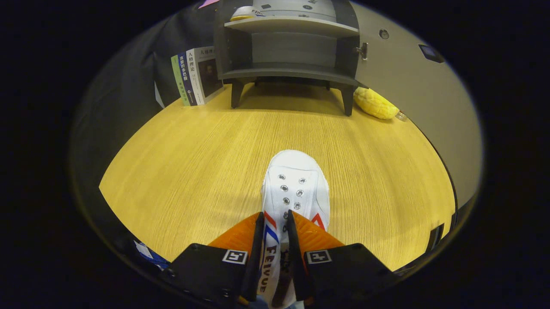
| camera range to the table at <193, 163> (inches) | 9 |
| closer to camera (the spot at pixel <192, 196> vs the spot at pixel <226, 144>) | spot at pixel <192, 196> |
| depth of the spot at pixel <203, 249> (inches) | 2 |
